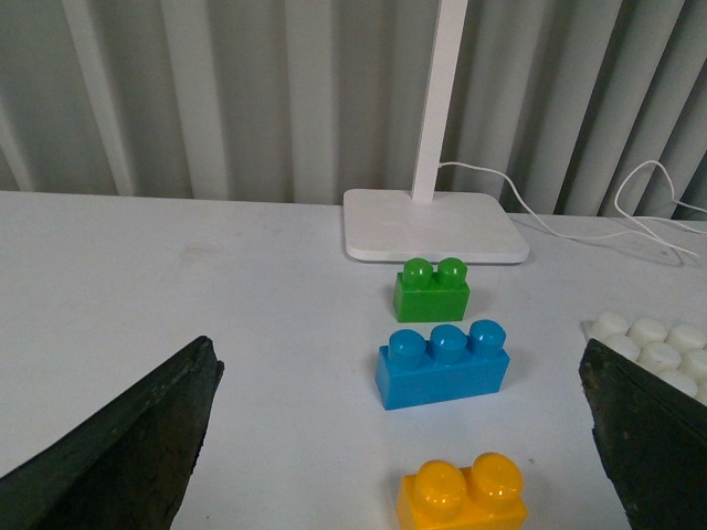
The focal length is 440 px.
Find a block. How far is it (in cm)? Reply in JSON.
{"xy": [428, 295], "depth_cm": 40.2}
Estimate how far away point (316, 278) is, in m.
0.479
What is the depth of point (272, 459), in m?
0.295
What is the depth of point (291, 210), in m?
0.613
